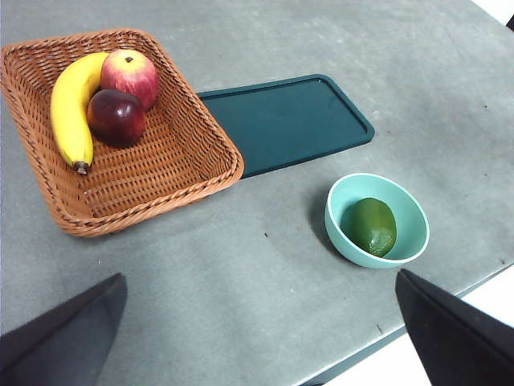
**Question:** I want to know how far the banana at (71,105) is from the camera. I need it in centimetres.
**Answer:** 41.1 cm.

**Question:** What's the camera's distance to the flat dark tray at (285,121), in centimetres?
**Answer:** 55.1 cm.

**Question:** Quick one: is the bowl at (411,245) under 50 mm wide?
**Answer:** No.

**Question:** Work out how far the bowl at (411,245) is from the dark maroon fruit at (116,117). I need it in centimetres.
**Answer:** 36.1 cm.

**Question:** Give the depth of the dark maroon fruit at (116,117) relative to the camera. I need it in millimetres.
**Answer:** 405 mm.

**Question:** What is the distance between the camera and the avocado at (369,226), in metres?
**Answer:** 0.416 m.

